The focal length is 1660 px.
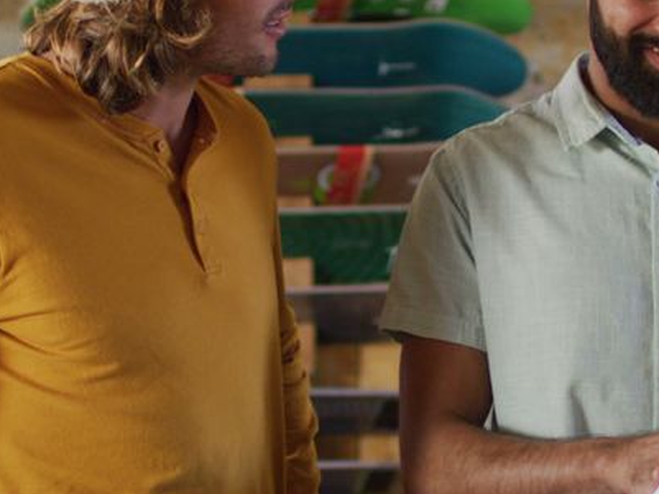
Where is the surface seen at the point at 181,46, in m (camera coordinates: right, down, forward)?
(-0.15, -0.20, 1.66)

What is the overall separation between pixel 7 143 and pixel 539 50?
6.69 feet

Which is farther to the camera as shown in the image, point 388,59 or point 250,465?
point 388,59

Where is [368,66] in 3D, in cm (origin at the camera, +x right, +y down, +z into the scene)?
(8, -34, 315)

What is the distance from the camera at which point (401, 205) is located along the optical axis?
10.3 ft

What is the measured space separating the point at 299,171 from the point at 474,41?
407 millimetres

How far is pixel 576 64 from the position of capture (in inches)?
75.0

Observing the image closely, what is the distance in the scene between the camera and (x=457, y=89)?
3046 mm

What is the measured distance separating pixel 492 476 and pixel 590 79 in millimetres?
477

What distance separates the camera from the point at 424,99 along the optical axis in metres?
3.07

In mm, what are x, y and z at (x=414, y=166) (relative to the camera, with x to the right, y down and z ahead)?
(161, -151, 3119)

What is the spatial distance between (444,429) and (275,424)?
0.60 feet

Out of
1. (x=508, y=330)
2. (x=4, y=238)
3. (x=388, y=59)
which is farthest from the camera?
(x=388, y=59)

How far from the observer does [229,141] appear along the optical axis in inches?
71.1

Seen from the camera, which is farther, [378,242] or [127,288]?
[378,242]

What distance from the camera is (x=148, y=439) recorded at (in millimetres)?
1593

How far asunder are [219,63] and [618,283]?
1.59ft

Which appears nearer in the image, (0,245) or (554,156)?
(0,245)

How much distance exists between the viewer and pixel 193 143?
1.74 meters

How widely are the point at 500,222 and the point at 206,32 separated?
40 cm

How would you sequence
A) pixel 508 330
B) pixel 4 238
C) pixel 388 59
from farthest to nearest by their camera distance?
pixel 388 59
pixel 508 330
pixel 4 238

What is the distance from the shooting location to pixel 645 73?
5.92 ft

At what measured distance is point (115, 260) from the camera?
5.22ft
